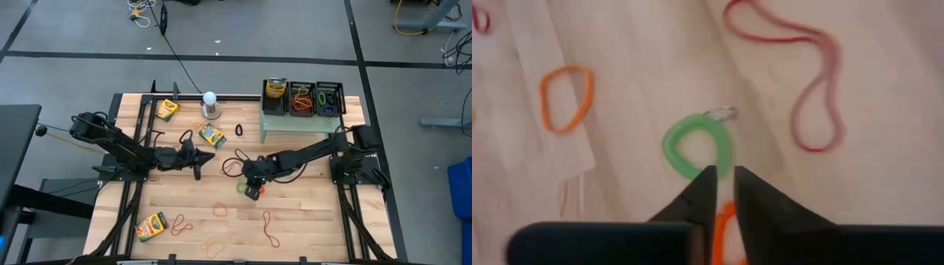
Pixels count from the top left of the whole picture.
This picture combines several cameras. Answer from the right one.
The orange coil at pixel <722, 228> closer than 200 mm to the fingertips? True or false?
True.
